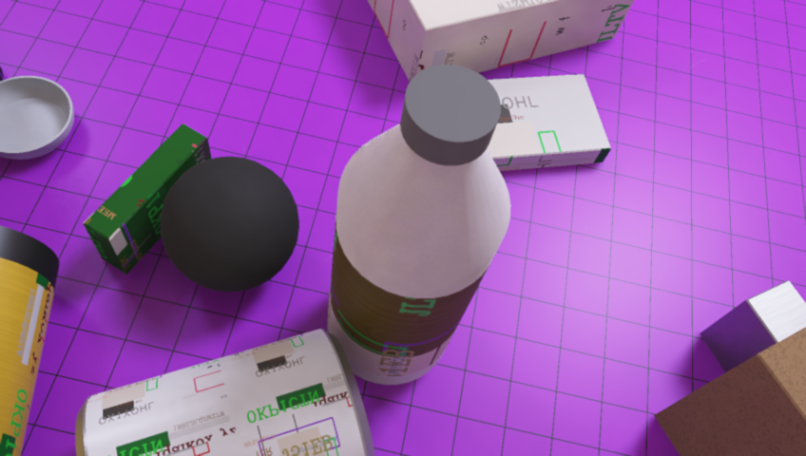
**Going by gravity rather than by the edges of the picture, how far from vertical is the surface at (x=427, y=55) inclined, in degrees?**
around 0°

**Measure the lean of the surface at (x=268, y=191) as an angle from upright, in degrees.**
around 53°

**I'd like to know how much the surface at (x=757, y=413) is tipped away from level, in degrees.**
around 90°

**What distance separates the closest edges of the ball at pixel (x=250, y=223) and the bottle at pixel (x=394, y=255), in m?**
around 0.025 m

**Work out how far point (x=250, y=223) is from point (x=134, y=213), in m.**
around 0.065 m

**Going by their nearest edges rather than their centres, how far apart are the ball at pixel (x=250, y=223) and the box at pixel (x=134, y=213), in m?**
around 0.005 m

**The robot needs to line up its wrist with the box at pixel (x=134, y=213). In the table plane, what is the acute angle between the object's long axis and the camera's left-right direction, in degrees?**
around 59°

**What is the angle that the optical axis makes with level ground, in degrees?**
around 61°

